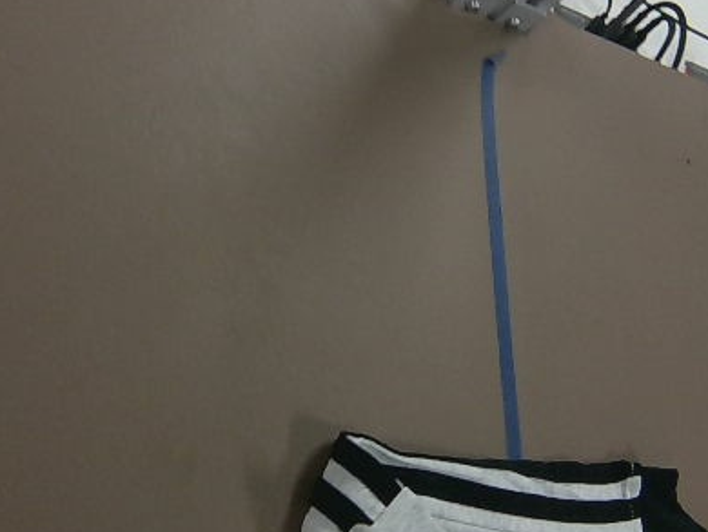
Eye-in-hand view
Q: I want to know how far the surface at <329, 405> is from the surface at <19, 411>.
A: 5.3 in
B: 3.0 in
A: A
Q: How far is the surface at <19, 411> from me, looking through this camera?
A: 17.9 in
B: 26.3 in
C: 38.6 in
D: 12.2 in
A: D
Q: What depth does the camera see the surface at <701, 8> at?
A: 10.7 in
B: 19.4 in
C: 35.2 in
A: C
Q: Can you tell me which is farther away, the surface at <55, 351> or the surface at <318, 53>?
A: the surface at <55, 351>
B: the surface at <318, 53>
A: B
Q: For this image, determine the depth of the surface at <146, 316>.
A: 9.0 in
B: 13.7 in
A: B
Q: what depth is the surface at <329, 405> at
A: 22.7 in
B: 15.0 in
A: B
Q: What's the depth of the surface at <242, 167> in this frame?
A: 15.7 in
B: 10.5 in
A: A
